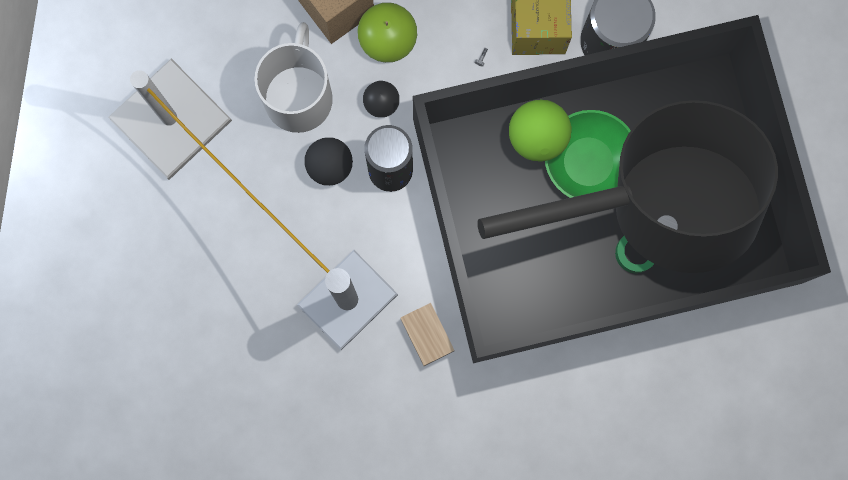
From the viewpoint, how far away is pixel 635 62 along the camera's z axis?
1.629 meters

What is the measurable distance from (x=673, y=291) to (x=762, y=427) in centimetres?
18.8

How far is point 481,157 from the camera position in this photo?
5.527 ft

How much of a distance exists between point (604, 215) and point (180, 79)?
53.0 centimetres

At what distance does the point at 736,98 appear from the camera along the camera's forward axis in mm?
1696

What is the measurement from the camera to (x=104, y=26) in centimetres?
170.8

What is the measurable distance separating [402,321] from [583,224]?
9.63 inches

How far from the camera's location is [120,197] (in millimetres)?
1679

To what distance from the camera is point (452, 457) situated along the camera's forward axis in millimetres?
1639

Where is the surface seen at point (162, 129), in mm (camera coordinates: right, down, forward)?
(-310, -131, 1675)

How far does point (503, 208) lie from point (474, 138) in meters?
0.091

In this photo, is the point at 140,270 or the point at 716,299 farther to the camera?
the point at 140,270

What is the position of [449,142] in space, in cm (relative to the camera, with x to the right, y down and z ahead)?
(3.0, -11.6, 168.7)

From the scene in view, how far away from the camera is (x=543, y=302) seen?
1661 mm

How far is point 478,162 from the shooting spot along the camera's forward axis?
5.524 ft

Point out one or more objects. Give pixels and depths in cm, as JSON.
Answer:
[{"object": "can", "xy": [389, 158], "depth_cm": 155.1}, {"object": "ball", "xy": [328, 161], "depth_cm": 162.9}]
